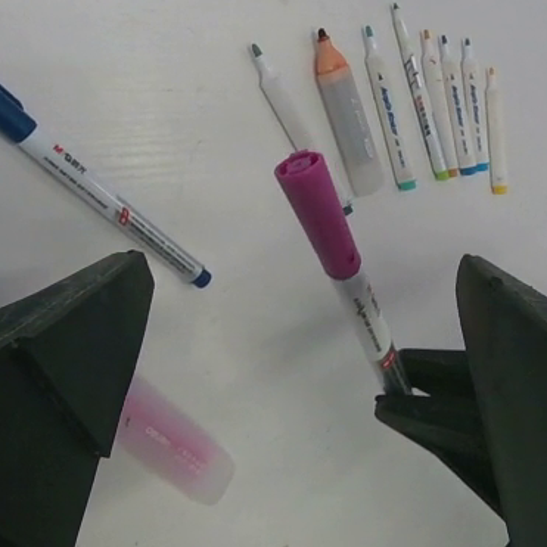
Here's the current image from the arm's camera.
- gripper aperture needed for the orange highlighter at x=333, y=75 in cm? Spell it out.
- two centimetres
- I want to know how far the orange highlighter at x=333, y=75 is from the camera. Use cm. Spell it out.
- thirty-three centimetres
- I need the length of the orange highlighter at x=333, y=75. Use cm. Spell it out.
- ten centimetres
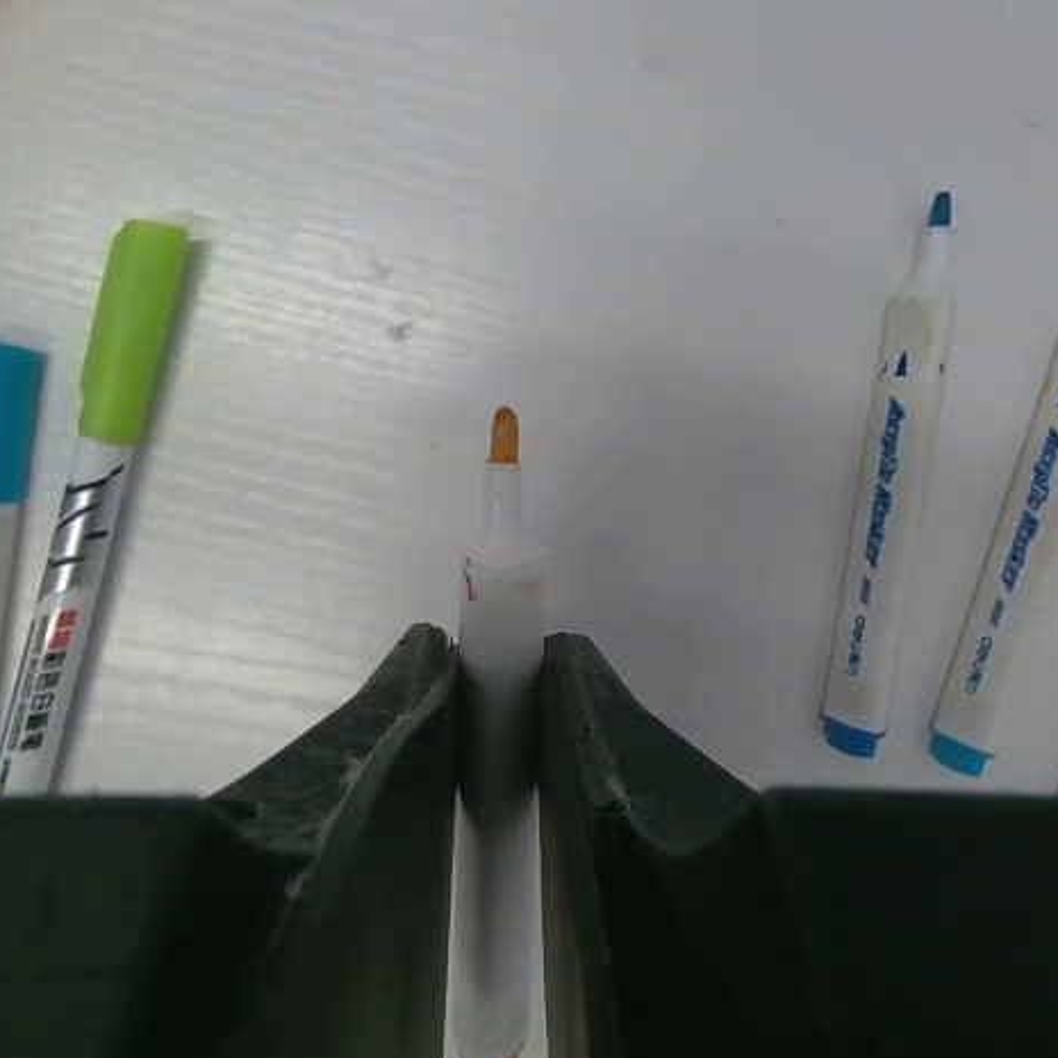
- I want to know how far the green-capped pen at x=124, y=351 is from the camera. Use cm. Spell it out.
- sixteen centimetres
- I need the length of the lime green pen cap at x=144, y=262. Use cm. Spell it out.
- four centimetres
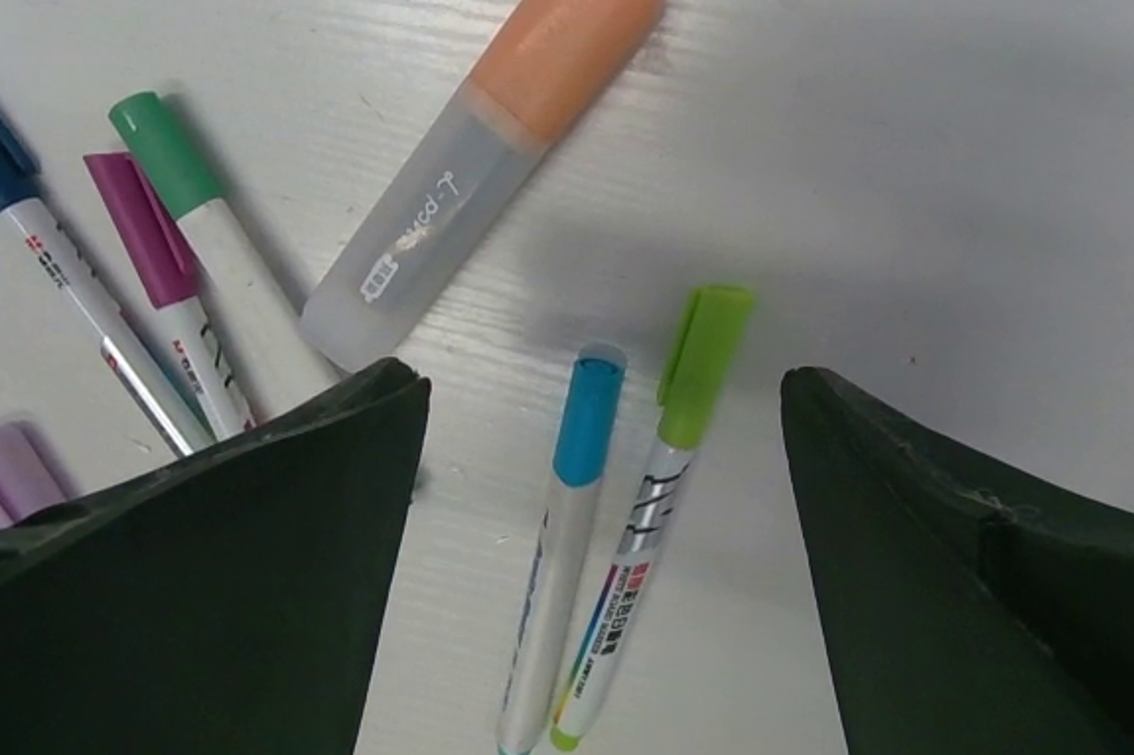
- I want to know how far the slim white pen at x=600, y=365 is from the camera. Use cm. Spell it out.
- nineteen centimetres
